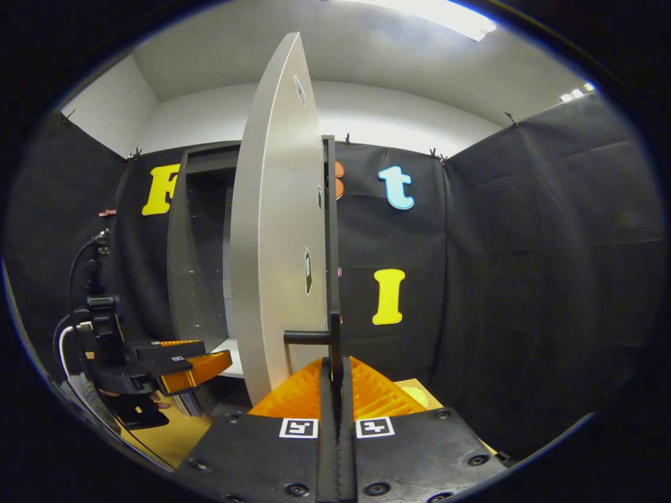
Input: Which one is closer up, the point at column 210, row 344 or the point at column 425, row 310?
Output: the point at column 210, row 344
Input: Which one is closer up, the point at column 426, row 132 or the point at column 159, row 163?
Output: the point at column 159, row 163
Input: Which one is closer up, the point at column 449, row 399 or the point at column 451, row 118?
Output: the point at column 449, row 399
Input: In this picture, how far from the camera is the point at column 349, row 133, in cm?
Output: ~117.1 cm
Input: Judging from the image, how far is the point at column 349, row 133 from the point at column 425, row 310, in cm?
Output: ~119.3 cm
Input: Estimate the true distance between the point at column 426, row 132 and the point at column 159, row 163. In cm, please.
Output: ~176.5 cm
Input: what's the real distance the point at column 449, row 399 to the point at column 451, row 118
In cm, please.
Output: ~237.8 cm
